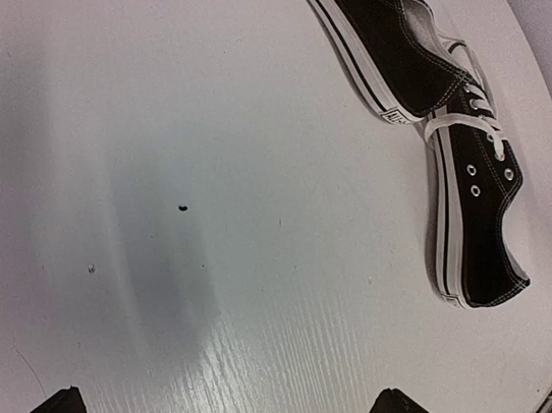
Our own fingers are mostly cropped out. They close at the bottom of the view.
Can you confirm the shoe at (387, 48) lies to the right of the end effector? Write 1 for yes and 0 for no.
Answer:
1
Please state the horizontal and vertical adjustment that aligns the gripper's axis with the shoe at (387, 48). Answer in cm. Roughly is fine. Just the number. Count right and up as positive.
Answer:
11, 12
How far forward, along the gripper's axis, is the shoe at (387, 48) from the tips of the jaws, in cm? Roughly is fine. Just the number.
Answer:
18
